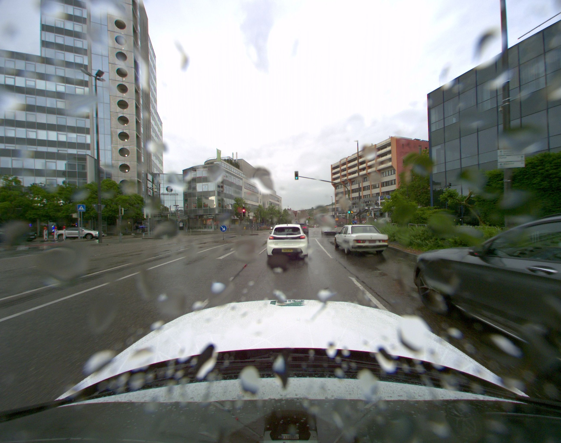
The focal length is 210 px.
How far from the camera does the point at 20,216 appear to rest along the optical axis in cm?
3836

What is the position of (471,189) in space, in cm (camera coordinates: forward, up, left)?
(1187, 170, -1058)

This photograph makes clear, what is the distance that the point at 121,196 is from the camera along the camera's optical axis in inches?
1557

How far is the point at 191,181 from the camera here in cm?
5371

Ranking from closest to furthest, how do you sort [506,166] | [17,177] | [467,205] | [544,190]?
[506,166] < [544,190] < [467,205] < [17,177]

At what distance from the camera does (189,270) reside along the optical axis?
673 cm

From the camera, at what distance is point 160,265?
24.0ft

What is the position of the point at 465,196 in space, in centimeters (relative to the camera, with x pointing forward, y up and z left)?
(1597, 176, -1381)

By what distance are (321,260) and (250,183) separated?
72.1 metres

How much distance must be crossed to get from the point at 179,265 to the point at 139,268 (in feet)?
3.85

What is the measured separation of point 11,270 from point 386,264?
41.8ft

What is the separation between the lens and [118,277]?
578 centimetres

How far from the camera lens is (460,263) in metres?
2.98

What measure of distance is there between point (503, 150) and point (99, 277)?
13264 mm

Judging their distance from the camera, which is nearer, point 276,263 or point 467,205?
point 276,263

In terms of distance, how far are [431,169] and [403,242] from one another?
17874 mm

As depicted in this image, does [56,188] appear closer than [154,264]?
No

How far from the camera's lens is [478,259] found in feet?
8.87

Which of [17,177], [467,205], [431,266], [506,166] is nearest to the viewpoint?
[431,266]

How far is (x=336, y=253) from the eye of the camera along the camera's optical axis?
9.57m

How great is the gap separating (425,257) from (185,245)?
1408cm

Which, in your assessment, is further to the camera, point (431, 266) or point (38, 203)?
point (38, 203)

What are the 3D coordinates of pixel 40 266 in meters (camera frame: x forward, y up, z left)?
(7.79, -1.69, 9.05)
